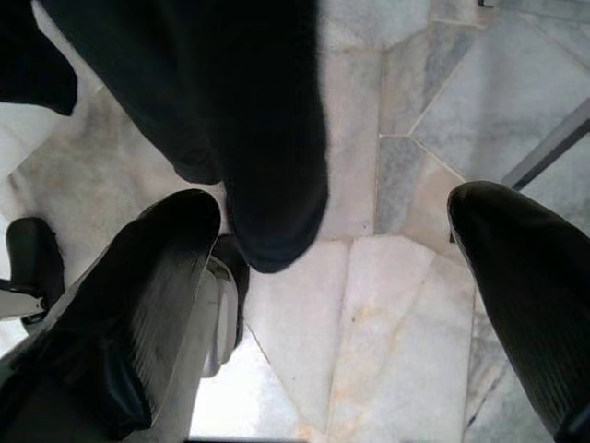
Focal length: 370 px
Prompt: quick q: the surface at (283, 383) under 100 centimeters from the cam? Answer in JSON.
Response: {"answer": true}

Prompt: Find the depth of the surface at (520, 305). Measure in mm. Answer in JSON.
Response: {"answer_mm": 74}

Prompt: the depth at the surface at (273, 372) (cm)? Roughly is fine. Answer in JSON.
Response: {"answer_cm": 65}

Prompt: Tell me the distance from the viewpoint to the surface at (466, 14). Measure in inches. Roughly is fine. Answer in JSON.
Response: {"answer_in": 24}

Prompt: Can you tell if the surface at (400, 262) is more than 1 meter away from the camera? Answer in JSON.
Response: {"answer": false}

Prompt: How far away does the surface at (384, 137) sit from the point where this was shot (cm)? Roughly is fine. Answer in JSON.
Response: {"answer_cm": 63}

